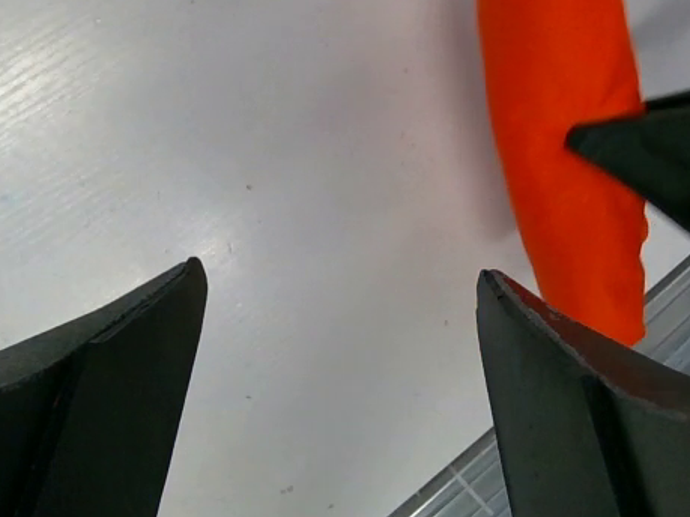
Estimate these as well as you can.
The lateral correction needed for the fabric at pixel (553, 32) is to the right.
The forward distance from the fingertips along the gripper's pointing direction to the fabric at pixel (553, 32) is 16cm.
